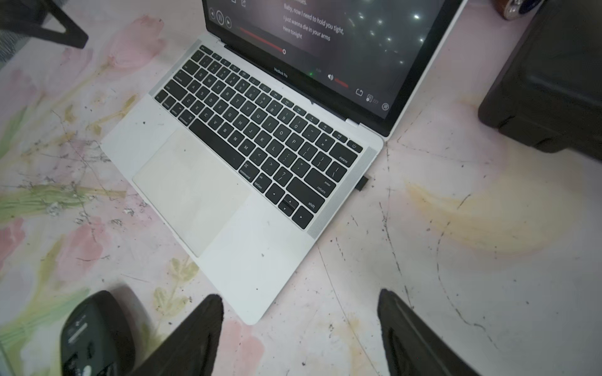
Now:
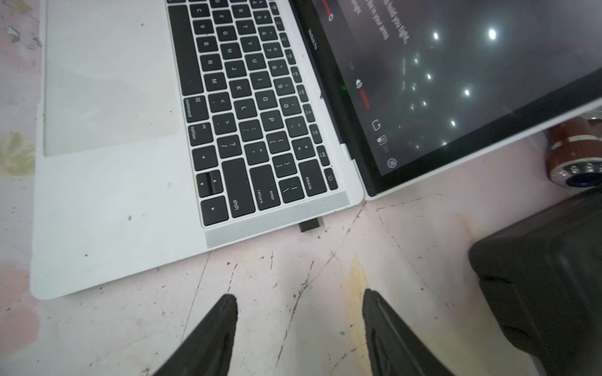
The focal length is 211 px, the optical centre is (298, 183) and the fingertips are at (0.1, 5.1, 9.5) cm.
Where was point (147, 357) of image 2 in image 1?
[326, 319]
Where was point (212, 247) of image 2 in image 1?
[316, 238]
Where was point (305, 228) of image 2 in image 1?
[360, 187]
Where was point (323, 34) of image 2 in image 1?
[286, 64]
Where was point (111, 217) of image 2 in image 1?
[253, 261]
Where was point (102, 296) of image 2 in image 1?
[279, 306]
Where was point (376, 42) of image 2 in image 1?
[325, 45]
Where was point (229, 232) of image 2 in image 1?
[319, 223]
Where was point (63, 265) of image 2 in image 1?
[250, 301]
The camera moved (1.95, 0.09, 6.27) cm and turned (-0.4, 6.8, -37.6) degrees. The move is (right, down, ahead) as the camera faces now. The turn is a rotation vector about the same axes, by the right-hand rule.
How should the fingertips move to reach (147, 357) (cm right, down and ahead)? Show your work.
Same point in image 1: (326, 319)
Lens distortion: small, but non-square pixels can throw off triangulation
Depth by eye ≈ 12.5 cm
Right of the camera ≈ -9.0 cm
Down from the camera ≈ 9.7 cm
Offset = (right, down, depth) - fingertips = (-9.0, 9.7, 12.5) - (0.1, 5.1, 9.5) = (-9.1, 4.6, 3.0) cm
Would closing now pinch that exact spot? no
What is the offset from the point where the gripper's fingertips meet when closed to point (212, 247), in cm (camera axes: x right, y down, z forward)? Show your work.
Same point in image 1: (316, 238)
Lens distortion: small, but non-square pixels can throw off triangulation
Depth by eye ≈ 13.8 cm
Right of the camera ≈ -5.6 cm
Down from the camera ≈ 3.9 cm
Offset = (right, down, depth) - fingertips = (-5.6, 3.9, 13.8) - (0.1, 5.1, 9.5) = (-5.7, -1.2, 4.3) cm
Would closing now pinch that exact spot? no
